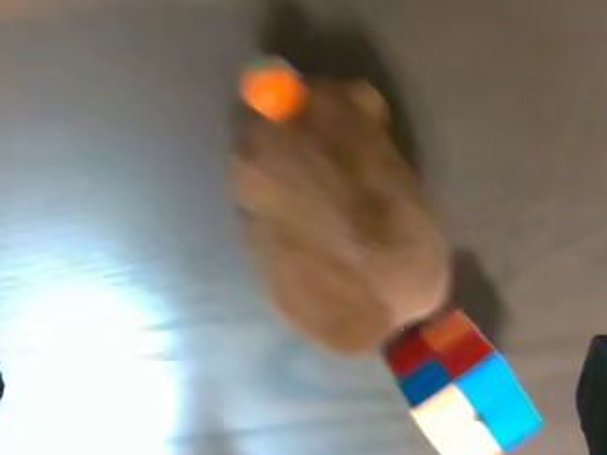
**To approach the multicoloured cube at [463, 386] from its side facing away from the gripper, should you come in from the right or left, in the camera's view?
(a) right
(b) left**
a

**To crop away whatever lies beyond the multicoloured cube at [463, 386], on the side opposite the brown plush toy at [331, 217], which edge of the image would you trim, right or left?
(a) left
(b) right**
b

